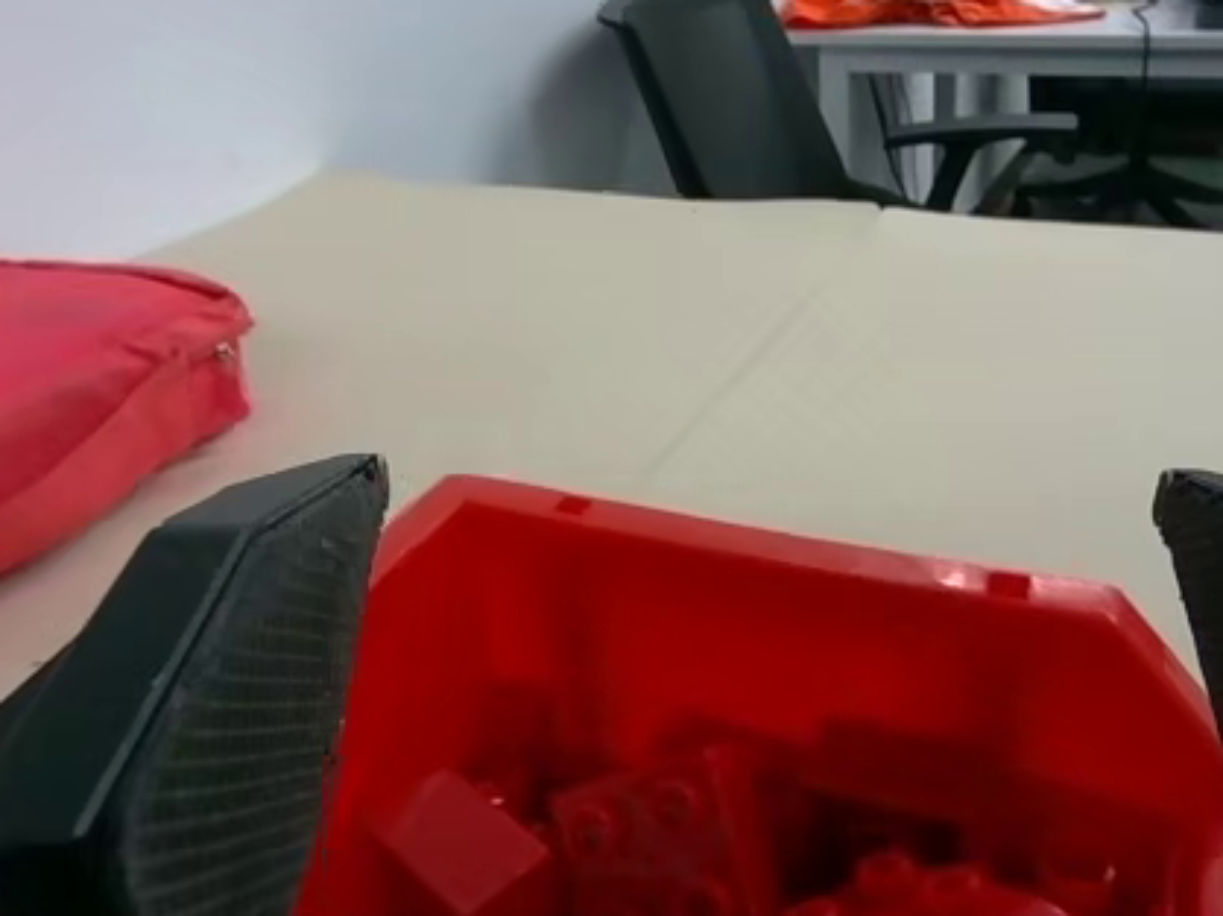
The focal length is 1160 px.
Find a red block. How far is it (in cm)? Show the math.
Position in the image: (674, 879)
Opposite edges: (573, 886), (769, 837)
Size in the image = sqrt((769 - 573)**2 + (886 - 837)**2) = 202 px
True size ~ 3.6 cm
Depth = focal length * true size / size in the image = 1160 * 3.6 / 202 = 20.7 cm
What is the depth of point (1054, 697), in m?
0.200
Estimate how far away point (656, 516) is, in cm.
23.9
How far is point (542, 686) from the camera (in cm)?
24.9
